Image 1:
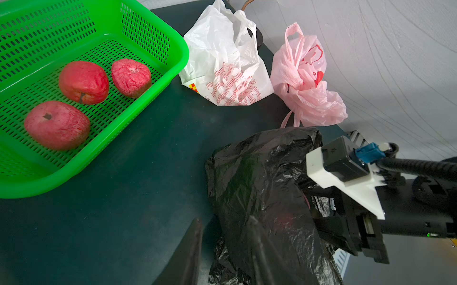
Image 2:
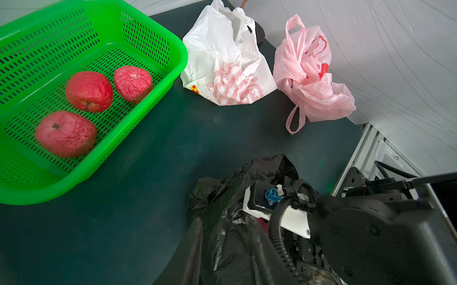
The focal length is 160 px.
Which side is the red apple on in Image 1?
left
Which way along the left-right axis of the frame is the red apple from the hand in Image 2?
left
